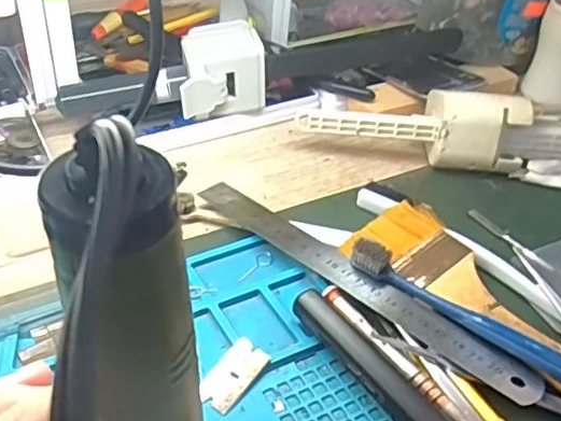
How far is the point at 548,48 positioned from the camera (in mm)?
536

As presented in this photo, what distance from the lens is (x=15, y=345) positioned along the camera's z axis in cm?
30.6

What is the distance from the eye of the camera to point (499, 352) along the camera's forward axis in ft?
1.073

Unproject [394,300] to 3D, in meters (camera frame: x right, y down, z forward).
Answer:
(0.062, 0.049, 0.348)

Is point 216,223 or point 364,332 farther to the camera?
point 216,223

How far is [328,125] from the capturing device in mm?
455

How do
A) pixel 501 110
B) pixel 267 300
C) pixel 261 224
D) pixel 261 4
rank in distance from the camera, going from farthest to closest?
pixel 261 4
pixel 501 110
pixel 261 224
pixel 267 300

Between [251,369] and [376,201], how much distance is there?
157 mm

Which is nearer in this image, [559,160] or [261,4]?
[559,160]

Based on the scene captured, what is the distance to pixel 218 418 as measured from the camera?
29.2 centimetres

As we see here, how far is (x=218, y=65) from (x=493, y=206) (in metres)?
0.214

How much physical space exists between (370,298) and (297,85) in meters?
0.243

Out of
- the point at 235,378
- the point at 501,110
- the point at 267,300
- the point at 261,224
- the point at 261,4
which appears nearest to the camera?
the point at 235,378

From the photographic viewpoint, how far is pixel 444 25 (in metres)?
0.562

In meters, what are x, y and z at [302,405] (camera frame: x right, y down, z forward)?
(0.010, 0.094, 0.303)

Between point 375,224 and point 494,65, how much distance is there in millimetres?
256

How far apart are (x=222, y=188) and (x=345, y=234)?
8.6 cm

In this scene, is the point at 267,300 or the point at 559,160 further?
the point at 559,160

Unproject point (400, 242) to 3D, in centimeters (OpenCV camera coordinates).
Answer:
(7.0, 1.9, 38.0)

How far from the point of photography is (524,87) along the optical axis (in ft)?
1.853

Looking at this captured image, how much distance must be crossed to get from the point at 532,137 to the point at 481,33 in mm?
139

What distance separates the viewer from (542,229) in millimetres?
423

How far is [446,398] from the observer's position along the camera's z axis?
0.305 meters
